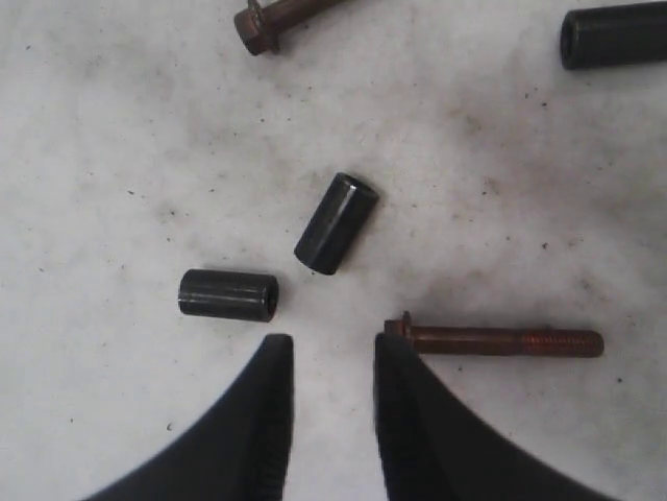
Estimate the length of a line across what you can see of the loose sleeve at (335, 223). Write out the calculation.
Real size ≈ 1.7 cm
Edge pixels: (315, 212), (356, 236)
Apparent size = √((356 - 315)² + (236 - 212)²) = 48 px
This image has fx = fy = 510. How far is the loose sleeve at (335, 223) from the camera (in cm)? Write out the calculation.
Distance = focal length · real size / apparent size = 510 · 1.7 / 48 = 18.1 cm
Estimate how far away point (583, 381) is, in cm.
18.3
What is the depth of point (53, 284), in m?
0.22
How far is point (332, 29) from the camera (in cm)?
17.9
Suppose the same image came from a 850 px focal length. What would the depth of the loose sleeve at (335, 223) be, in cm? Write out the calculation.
Distance = focal length · real size / apparent size = 850 · 1.7 / 48 = 30.1 cm
